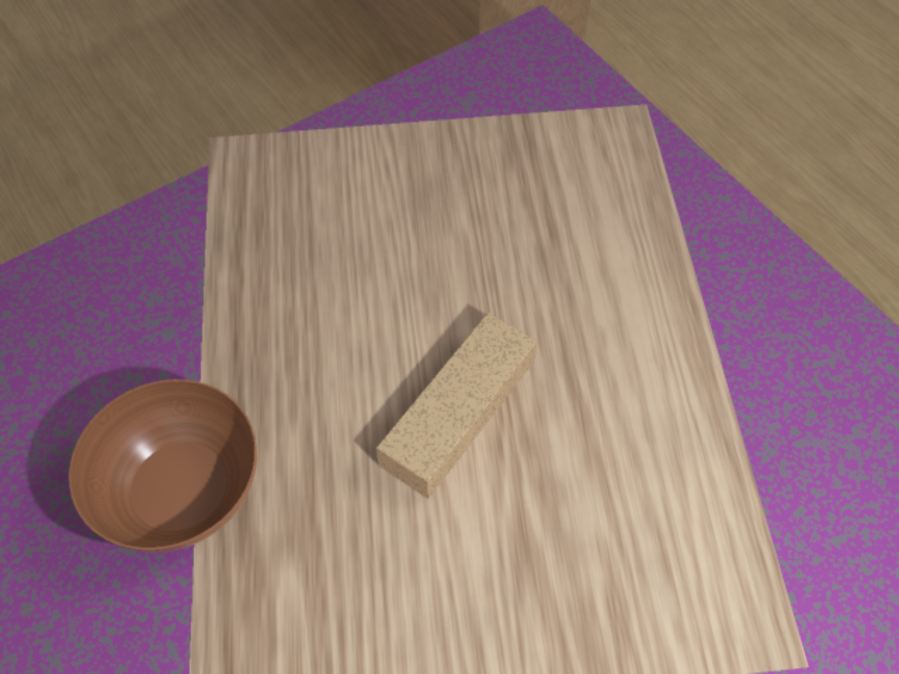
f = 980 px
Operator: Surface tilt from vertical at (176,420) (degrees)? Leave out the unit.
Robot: 43
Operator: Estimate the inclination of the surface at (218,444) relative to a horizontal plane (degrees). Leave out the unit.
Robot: 41
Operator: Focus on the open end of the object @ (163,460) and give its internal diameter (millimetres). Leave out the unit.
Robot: 133
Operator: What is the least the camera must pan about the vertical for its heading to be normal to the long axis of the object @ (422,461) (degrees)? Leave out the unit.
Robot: 55
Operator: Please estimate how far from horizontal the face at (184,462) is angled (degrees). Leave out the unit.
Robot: 0
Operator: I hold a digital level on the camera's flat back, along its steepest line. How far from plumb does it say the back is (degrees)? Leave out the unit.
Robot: 58
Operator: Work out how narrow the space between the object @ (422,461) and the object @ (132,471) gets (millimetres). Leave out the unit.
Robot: 88
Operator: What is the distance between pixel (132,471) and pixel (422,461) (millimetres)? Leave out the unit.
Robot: 228
